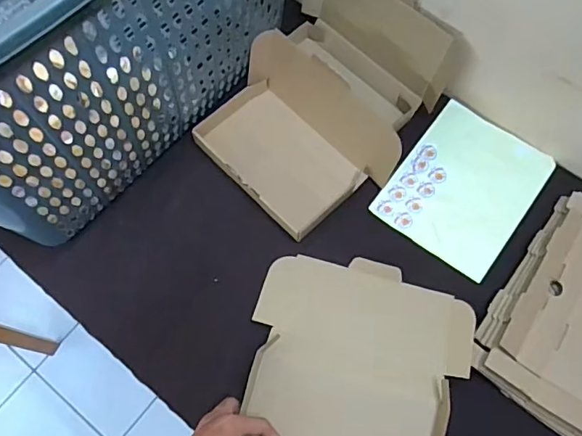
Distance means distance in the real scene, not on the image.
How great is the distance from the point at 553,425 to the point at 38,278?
2.046 feet

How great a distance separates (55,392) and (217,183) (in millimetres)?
975

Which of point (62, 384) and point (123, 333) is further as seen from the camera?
point (62, 384)

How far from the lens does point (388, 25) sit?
657mm

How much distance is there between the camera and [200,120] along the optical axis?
0.681m

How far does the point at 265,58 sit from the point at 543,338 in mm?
486

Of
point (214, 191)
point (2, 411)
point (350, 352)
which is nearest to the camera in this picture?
point (350, 352)

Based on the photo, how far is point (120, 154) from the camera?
0.570 meters

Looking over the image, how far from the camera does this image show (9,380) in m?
1.316

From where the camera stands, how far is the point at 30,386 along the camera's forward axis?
51.50 inches

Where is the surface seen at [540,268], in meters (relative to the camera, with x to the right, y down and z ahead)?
(0.293, 0.059, 0.582)

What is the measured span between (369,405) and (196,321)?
22.3 cm

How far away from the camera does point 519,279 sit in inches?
23.18

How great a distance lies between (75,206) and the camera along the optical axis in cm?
57.6

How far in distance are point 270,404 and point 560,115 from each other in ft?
1.676

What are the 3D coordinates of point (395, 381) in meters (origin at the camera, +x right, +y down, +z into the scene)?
(0.117, 0.183, 0.550)

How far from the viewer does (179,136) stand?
66.8 centimetres

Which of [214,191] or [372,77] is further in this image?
[372,77]

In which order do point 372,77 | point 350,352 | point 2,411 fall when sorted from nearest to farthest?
point 350,352
point 372,77
point 2,411

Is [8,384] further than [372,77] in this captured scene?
Yes

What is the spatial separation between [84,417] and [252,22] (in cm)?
111.1

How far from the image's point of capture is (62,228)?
1.944ft

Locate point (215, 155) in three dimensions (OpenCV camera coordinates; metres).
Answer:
(-0.099, -0.081, 0.654)
